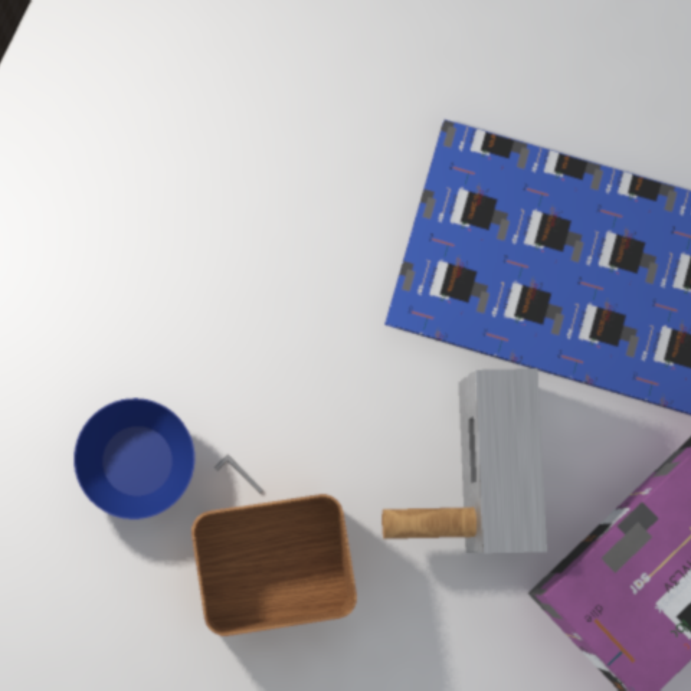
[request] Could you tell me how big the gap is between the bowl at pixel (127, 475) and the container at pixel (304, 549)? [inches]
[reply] 0.8 in.
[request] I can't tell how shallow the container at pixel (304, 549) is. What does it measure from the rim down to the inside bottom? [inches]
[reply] 2.6 in.
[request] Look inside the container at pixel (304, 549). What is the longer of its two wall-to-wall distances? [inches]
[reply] 4.2 in.
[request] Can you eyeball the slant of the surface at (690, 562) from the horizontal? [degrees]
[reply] 0°.
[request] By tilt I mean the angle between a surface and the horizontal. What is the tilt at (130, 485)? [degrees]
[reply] 1°.
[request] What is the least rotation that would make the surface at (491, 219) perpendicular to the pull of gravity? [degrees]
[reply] 0°.
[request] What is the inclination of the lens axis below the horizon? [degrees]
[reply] 81°.
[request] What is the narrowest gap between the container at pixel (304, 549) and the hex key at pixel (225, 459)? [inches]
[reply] 0.3 in.
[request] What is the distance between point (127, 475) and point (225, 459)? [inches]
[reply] 3.0 in.
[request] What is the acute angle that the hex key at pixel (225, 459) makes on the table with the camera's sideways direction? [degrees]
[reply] 45°.
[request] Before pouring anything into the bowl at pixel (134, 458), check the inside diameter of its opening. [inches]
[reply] 3.4 in.
